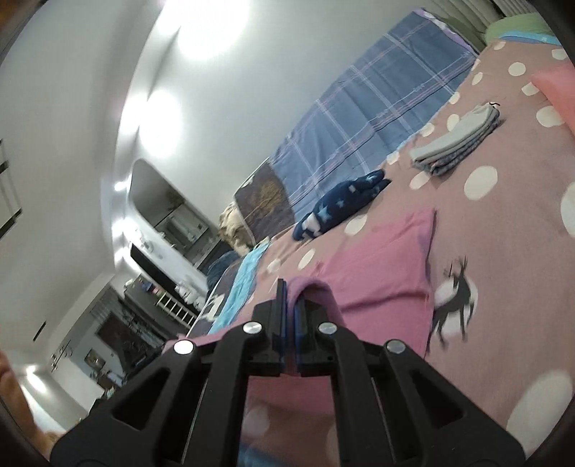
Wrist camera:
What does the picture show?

A wide-angle view past a dark gripper shows pink, grey and blue cloth items on a beige surface with white polka dots.

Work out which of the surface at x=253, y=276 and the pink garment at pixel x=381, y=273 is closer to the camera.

The pink garment at pixel x=381, y=273.

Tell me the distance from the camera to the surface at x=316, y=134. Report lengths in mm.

About 1211 mm.

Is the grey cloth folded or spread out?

The grey cloth is folded.

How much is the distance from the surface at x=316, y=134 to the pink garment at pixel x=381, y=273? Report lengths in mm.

About 1084 mm.

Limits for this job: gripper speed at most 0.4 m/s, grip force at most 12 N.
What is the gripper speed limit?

0.4 m/s

